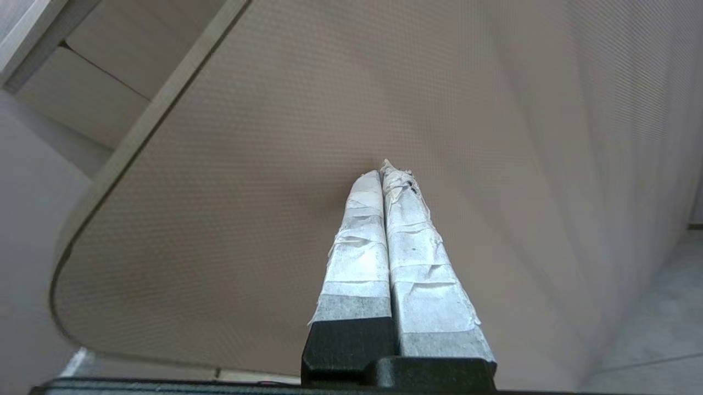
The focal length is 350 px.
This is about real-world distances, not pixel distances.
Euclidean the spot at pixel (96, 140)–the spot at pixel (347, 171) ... 1.078 m
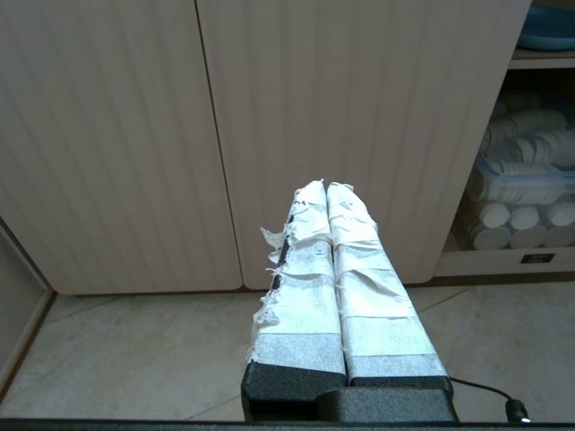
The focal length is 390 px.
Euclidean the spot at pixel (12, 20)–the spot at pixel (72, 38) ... 0.068 m
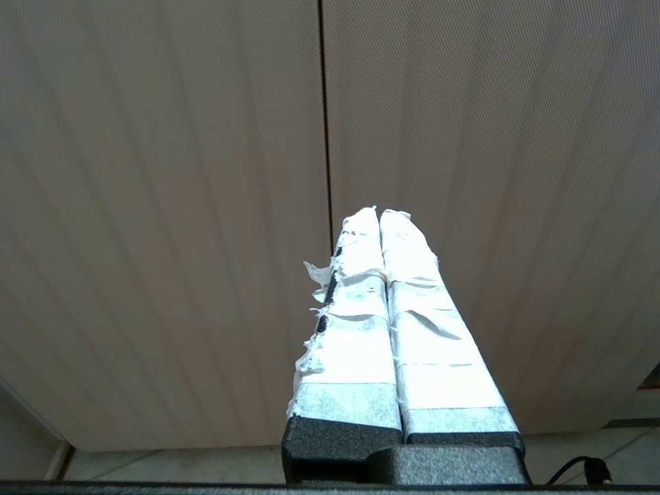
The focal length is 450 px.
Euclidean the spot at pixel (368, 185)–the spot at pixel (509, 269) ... 0.178 m
